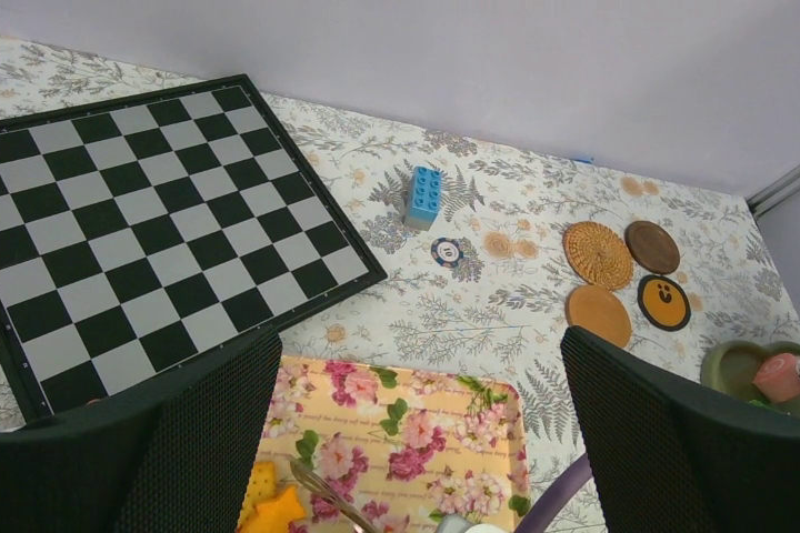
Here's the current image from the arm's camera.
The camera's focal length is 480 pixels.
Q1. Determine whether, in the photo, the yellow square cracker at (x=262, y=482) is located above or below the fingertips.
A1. Below.

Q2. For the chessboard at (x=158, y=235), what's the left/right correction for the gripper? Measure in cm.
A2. Left: 25.4 centimeters.

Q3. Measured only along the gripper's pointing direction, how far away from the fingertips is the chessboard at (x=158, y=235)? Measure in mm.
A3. 231 millimeters.

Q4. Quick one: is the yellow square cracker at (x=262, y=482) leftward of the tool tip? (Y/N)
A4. Y.

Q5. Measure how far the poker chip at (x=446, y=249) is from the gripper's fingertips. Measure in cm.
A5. 42.6 centimeters.

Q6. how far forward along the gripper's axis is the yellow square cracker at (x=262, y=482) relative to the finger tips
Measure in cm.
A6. 3.3 centimeters.

